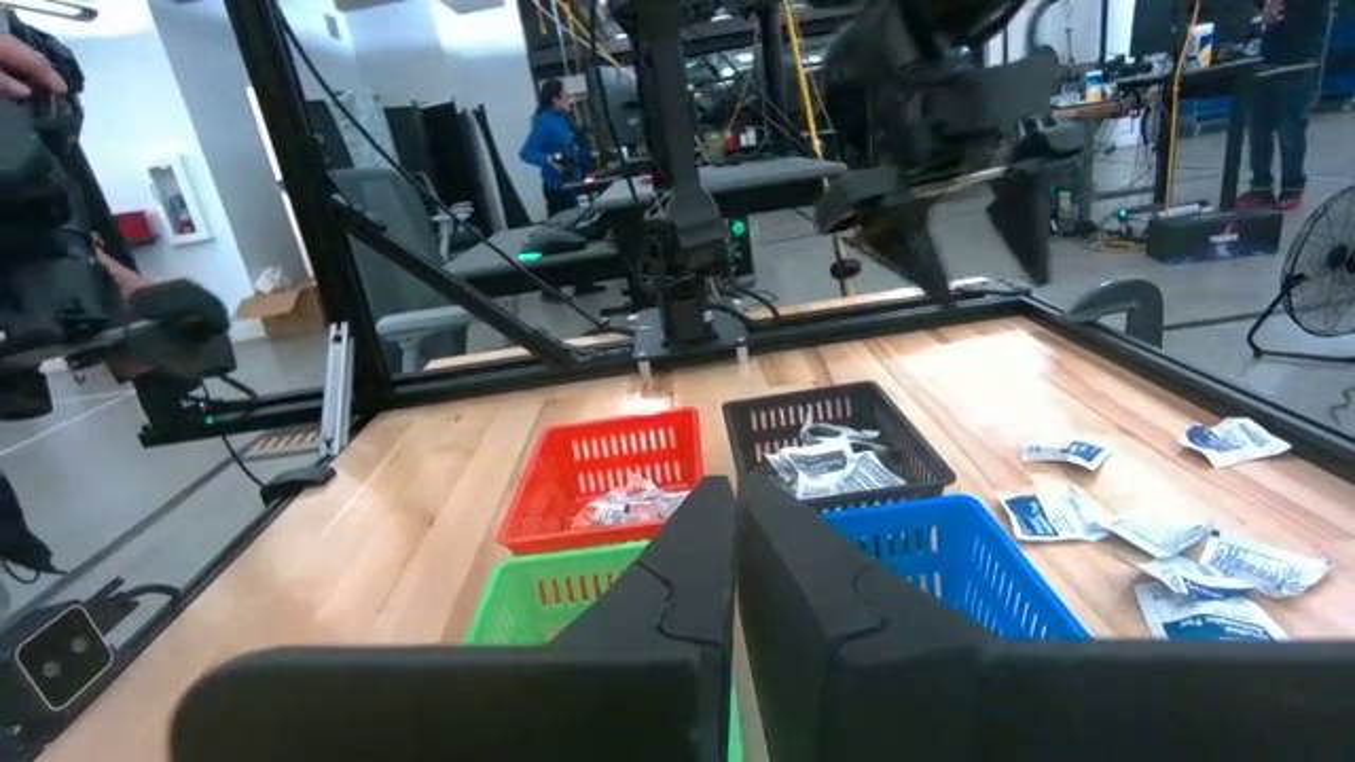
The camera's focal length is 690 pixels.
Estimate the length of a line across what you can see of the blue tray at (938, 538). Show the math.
Actual size ≈ 9.9 cm
Edge pixels: (886, 506), (1082, 627)
Apparent size = √((1082 − 886)² + (627 − 506)²) = 230 px
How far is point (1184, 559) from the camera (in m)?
0.340
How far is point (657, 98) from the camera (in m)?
0.663
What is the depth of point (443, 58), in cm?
430.7
